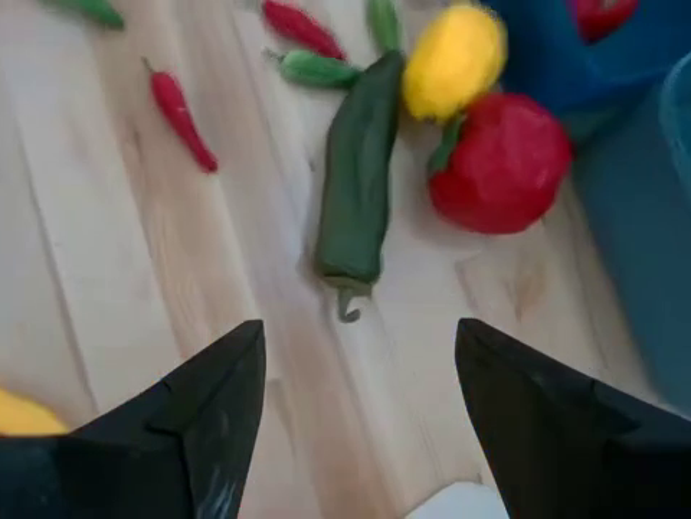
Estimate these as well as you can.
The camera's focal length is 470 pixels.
- the red tomato located at (495, 186) vertical displacement from end effector boresight, wrist camera: up by 1.4 cm
- the red tomato located at (495, 186) forward distance from tips along the tool axis: 11.6 cm
- move to the yellow-orange pepper located at (458, 59) in tool frame: right by 5.7 cm, up by 7.0 cm, forward by 15.6 cm
- end effector lateral offset to the red tomato located at (495, 186): right by 6.9 cm
